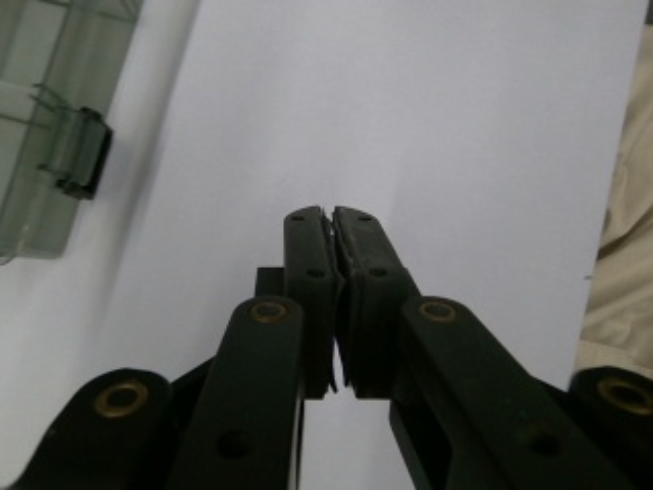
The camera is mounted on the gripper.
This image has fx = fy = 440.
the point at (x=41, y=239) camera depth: 13.9 cm
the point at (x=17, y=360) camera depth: 15.2 cm
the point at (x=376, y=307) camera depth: 8.2 cm
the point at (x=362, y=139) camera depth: 16.6 cm
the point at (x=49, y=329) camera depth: 15.4 cm
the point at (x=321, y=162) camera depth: 16.4 cm
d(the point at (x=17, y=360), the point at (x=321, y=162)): 13.2 cm
